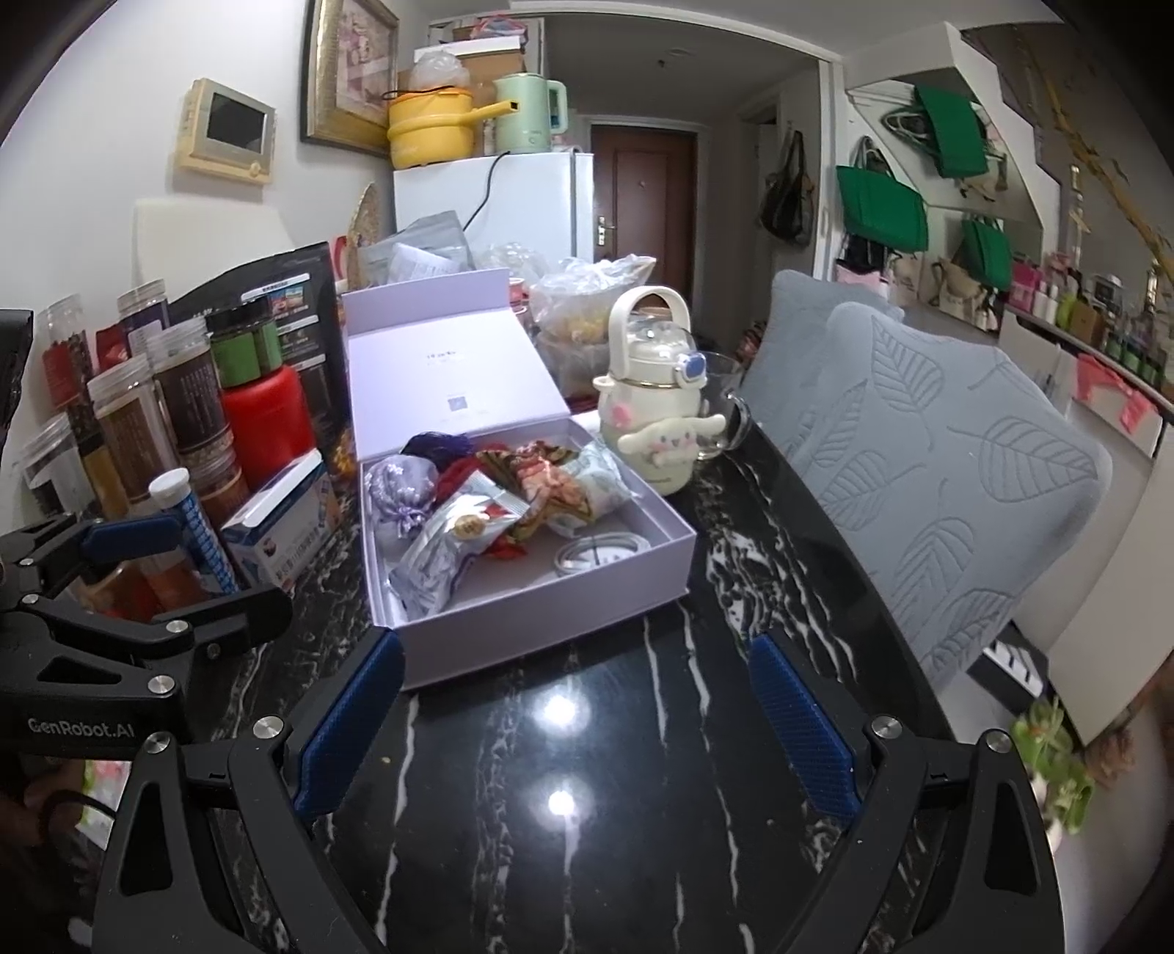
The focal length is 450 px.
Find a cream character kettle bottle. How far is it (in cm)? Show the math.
Location: (650, 389)
Opposite edges: (599, 409), (705, 373)
Span in pixels = √((705 - 599)² + (409 - 373)²) = 112 px
Real span ≈ 10.0 cm
Depth = focal length · real span / span in pixels = 450 · 10.0 / 112 = 40.2 cm
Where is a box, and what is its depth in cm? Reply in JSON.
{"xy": [275, 534], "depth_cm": 31.2}
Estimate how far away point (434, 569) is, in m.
0.299
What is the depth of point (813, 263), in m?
1.626
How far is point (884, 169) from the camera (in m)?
1.214
